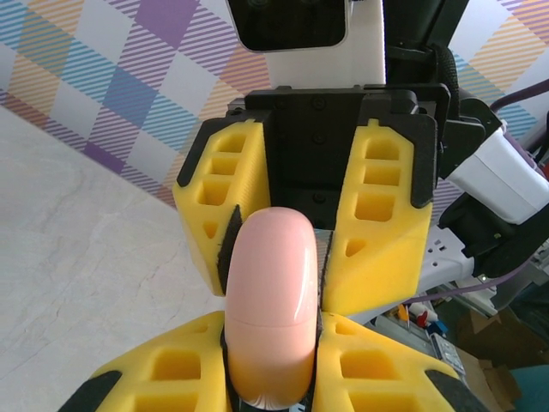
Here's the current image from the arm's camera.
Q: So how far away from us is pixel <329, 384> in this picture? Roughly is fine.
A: 0.06 m.
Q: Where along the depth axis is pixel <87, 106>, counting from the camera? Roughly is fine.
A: 0.68 m.
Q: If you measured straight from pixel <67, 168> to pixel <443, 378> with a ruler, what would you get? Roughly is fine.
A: 0.66 m.
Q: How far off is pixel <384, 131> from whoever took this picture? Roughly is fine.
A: 0.11 m.
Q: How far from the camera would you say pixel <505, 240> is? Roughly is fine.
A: 0.39 m.
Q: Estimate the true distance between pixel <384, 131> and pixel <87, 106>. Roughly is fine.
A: 0.72 m.
